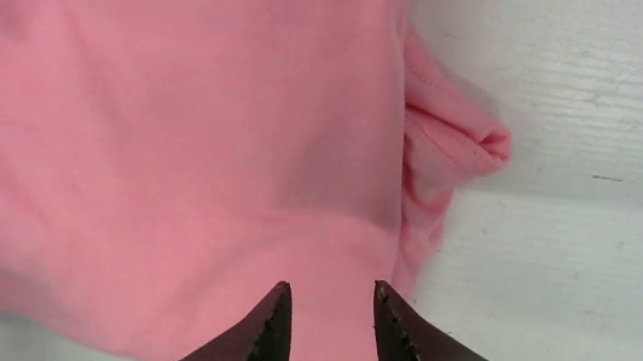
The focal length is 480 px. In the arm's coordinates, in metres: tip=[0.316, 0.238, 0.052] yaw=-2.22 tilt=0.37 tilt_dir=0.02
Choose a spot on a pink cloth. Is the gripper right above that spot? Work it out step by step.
Pink cloth: pixel (181, 130)
Going straight down, the gripper lands at: (355, 226)
Error right in the image ≈ -0.064 m
Error up in the image ≈ 0.031 m
Image right, in the arm's axes = (cos(yaw), sin(yaw)) = (cos(-2.22), sin(-2.22)) = (-0.605, -0.797)
Image up, in the arm's axes = (-sin(yaw), cos(yaw)) = (0.797, -0.605)
Move = error right × image right + error up × image up = -0.064 × (-0.605, -0.797) + 0.031 × (0.797, -0.605) = (0.063, 0.032) m
Goal = tip + move = (0.316, 0.238) + (0.063, 0.032) = (0.379, 0.270) m
Distance to move = √(0.063² + 0.032²) = 0.071 m
Lined up (within 0.02 m)? 0.071 ≥ 0.02, so no
